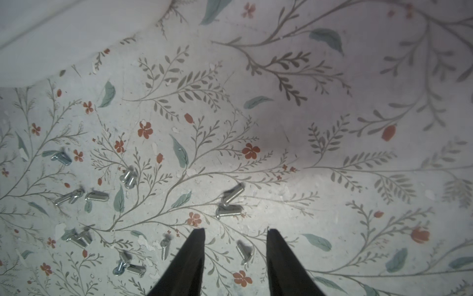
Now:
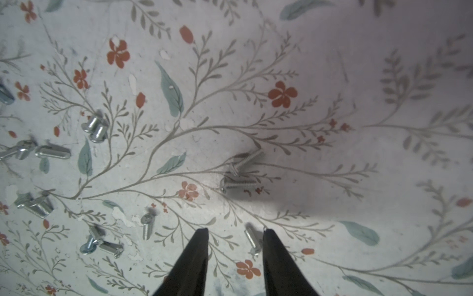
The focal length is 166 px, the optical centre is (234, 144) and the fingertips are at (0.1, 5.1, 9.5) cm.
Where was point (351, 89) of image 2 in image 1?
[292, 146]
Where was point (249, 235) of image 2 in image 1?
[240, 250]
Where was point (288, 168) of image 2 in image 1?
[261, 198]
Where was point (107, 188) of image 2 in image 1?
[134, 221]
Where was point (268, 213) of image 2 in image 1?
[251, 232]
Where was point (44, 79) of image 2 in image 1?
[94, 147]
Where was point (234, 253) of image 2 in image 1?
[231, 266]
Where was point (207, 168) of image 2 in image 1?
[206, 201]
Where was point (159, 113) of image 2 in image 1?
[172, 166]
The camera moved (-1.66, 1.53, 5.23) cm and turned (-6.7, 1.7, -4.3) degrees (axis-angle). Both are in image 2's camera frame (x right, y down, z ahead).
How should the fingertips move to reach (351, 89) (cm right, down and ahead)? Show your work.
Match in image 1: (292, 146)
Lens distortion: small
Corrected for the turn = (292, 146) rotated by (6.7, -1.7, 4.3) degrees = (287, 131)
Disparity in x = 287 - 351 = -64 px
Pixels from centre = 287 - 234 = 53 px
Depth = (focal length * move right - pixels from centre * move ahead) / disparity = (166 * (-1.66) - 53 * 5.23) / (-64) = (-275.56 - 277.19) / (-64) = -552.75 / (-64) = 8.6 cm
Right of the camera: about 6.1 cm
Down from the camera: about -2.7 cm
From the fingertips = (right, down, depth) - fingertips = (6.1, -2.7, 8.6) - (0.1, 5.1, 9.5) = (6.0, -7.8, -0.9) cm
Would closing now pinch that exact spot? no
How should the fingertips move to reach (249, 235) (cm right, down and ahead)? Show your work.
Match in image 1: (240, 250)
Lens distortion: small
Corrected for the turn = (240, 250) rotated by (6.7, -1.7, 4.3) degrees = (228, 224)
Disparity in x = 228 - 249 = -21 px
Pixels from centre = 228 - 234 = -6 px
Depth = (focal length * move right - pixels from centre * move ahead) / disparity = (166 * (-1.66) - (-6) * 5.23) / (-21) = (-275.56 - (-31.38)) / (-21) = -244.18 / (-21) = 11.6 cm
Right of the camera: about 1.1 cm
Down from the camera: about 5.9 cm
From the fingertips = (right, down, depth) - fingertips = (1.1, 5.9, 11.6) - (0.1, 5.1, 9.5) = (1.0, 0.8, 2.1) cm
Would closing now pinch that exact spot? no
